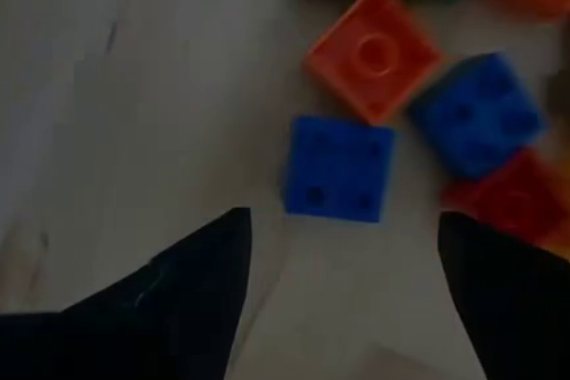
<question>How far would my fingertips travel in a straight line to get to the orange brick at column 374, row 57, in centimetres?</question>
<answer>5.6 centimetres.</answer>
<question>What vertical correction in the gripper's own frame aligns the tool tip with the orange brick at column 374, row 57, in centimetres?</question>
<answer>3.7 centimetres up.</answer>
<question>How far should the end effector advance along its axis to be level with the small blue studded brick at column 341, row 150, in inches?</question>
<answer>1.3 inches.</answer>
